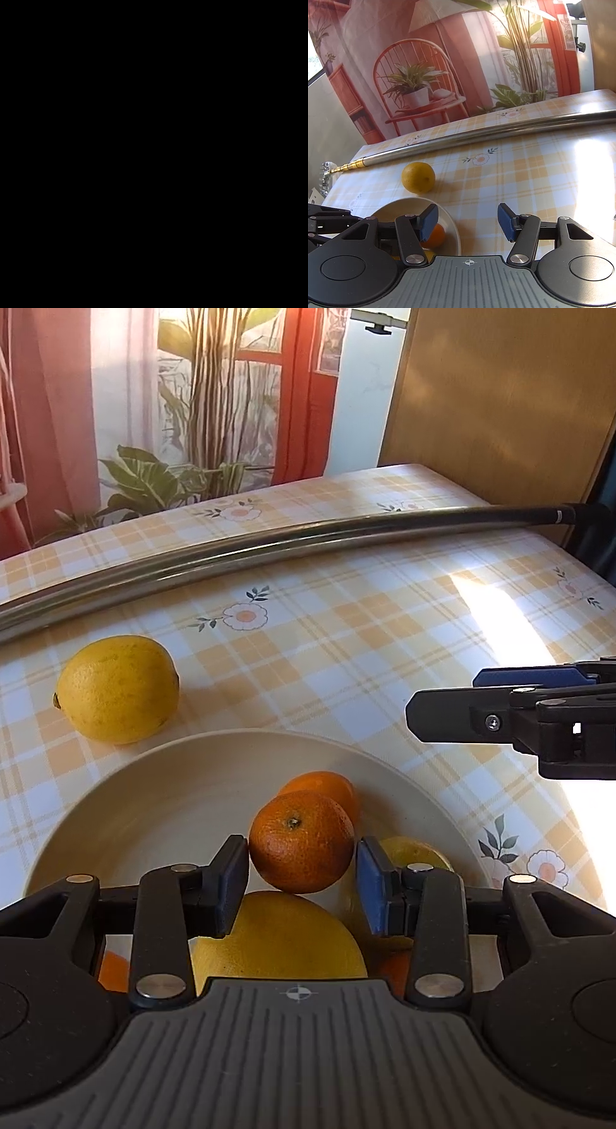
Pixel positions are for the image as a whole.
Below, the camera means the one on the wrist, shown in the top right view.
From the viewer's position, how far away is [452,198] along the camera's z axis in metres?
0.272

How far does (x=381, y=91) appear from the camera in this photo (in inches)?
31.26

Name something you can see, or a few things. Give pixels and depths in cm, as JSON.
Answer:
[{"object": "cloth", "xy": [547, 180], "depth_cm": 23.1}]

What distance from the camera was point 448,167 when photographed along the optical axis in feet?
1.110

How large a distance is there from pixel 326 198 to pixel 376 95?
578 mm

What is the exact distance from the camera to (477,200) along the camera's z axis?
253 mm

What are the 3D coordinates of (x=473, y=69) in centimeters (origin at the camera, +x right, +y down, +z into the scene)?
(4.2, -34.1, 65.9)

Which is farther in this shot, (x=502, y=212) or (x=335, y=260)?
(x=502, y=212)

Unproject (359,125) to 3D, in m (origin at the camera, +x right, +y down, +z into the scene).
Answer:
(-0.640, -0.187, 0.968)

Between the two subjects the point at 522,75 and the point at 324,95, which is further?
the point at 324,95

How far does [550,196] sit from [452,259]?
197 millimetres

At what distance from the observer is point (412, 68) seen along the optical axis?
0.692 metres

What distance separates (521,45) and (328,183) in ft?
3.079

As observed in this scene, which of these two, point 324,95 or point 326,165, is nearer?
point 326,165

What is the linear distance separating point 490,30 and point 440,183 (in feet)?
1.875

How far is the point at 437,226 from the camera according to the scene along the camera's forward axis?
8.09 inches

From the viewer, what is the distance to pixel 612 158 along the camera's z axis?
0.671 feet

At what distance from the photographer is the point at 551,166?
24.8 cm
